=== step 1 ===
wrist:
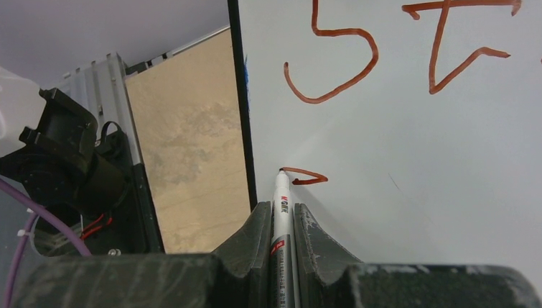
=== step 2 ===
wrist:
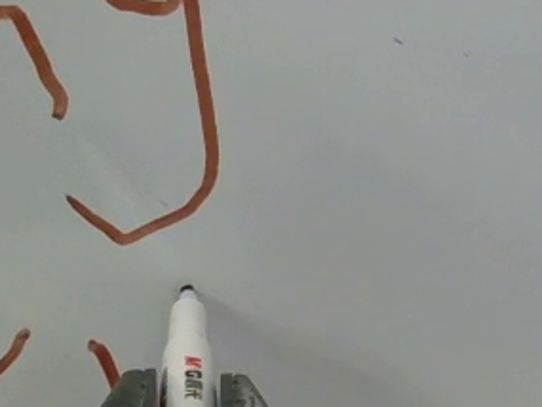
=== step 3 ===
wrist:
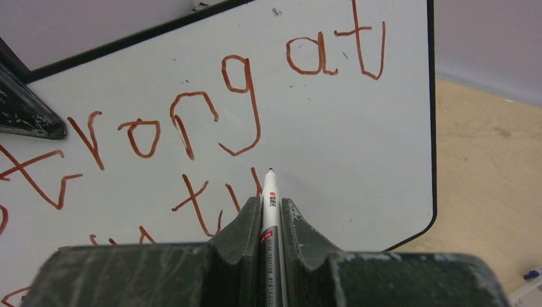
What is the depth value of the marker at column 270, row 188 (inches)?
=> The range from the camera to the marker at column 270, row 188 is 5.8 inches.
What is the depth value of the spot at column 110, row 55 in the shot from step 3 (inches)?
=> Looking through the camera, the spot at column 110, row 55 in the shot from step 3 is about 6.4 inches away.
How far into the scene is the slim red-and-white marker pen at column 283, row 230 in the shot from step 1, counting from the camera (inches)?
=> Relative to the camera, the slim red-and-white marker pen at column 283, row 230 in the shot from step 1 sits at a depth of 4.6 inches.
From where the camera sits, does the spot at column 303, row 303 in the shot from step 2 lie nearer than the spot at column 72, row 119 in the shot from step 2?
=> no
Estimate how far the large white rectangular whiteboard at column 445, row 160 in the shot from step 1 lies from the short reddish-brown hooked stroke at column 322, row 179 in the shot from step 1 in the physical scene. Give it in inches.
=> The short reddish-brown hooked stroke at column 322, row 179 in the shot from step 1 and the large white rectangular whiteboard at column 445, row 160 in the shot from step 1 sit about 2.5 inches from each other.
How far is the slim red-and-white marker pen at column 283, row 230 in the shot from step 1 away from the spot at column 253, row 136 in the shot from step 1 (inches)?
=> The vector from the slim red-and-white marker pen at column 283, row 230 in the shot from step 1 to the spot at column 253, row 136 in the shot from step 1 has a length of 2.9 inches.
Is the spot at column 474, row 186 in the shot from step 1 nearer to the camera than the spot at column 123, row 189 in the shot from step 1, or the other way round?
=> Looking at the spot at column 123, row 189 in the shot from step 1 and the spot at column 474, row 186 in the shot from step 1, the camera sits closer to the spot at column 474, row 186 in the shot from step 1.
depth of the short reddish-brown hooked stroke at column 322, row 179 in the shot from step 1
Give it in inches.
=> The camera depth at the short reddish-brown hooked stroke at column 322, row 179 in the shot from step 1 is 7.0 inches.
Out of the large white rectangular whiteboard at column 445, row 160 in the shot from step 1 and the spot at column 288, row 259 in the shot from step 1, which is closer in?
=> Depth-wise, of the large white rectangular whiteboard at column 445, row 160 in the shot from step 1 and the spot at column 288, row 259 in the shot from step 1, the nearer is the spot at column 288, row 259 in the shot from step 1.
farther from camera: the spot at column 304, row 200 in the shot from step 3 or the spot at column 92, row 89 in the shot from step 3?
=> Comparing the spot at column 304, row 200 in the shot from step 3 with the spot at column 92, row 89 in the shot from step 3, the object at greater depth is the spot at column 304, row 200 in the shot from step 3.
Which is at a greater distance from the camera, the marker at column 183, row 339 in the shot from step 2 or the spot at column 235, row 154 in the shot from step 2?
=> Of the marker at column 183, row 339 in the shot from step 2 and the spot at column 235, row 154 in the shot from step 2, the more distant from the viewpoint is the spot at column 235, row 154 in the shot from step 2.
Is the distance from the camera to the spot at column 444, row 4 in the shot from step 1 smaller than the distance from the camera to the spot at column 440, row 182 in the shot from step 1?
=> yes
